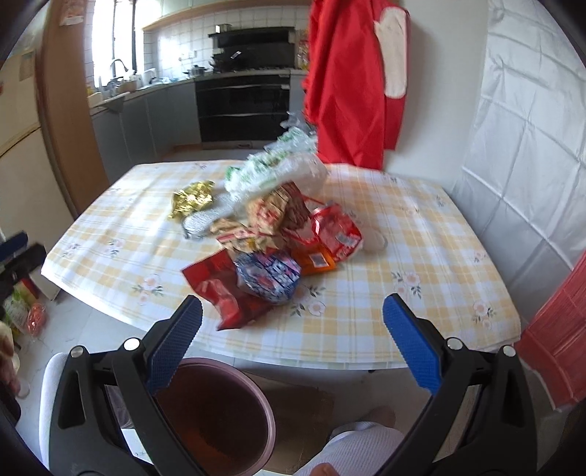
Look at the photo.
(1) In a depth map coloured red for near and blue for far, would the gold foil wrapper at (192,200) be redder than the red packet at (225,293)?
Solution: no
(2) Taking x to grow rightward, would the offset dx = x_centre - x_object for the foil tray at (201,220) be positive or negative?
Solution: positive
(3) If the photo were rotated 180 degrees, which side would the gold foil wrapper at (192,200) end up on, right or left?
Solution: right
